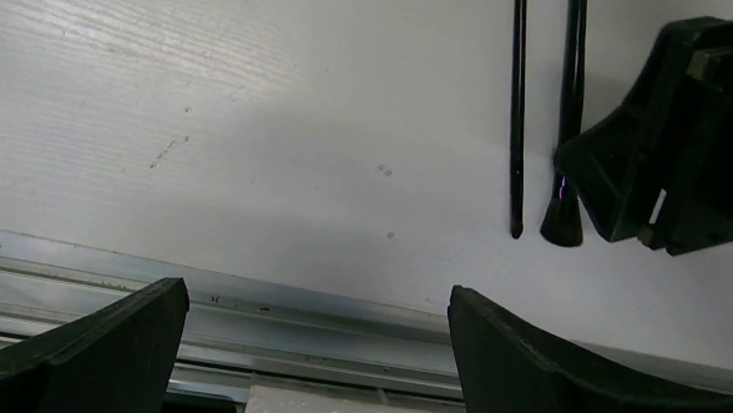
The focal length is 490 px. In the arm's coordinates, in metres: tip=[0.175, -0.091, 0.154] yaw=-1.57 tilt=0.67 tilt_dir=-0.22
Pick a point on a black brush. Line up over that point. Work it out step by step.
Black brush: at (562, 228)
Spot straight below the gripper: (281, 211)
Error right in the picture ~ 0.177 m
Error up in the picture ~ -0.013 m
Picture right, in the arm's axes = (cos(yaw), sin(yaw)) = (cos(-1.57), sin(-1.57)) = (0.001, -1.000)
Picture up, in the arm's axes = (-sin(yaw), cos(yaw)) = (1.000, 0.001)
Move = error right * picture right + error up * picture up = 0.177 * (0.001, -1.000) + (-0.013) * (1.000, 0.001) = (-0.013, -0.177) m
New position = tip + move = (0.175, -0.091) + (-0.013, -0.177) = (0.162, -0.268) m
Length of the move = sqrt((-0.013)**2 + (-0.177)**2) = 0.177 m
Lined up before the move (within 0.02 m)? 0.177 >= 0.02, so no
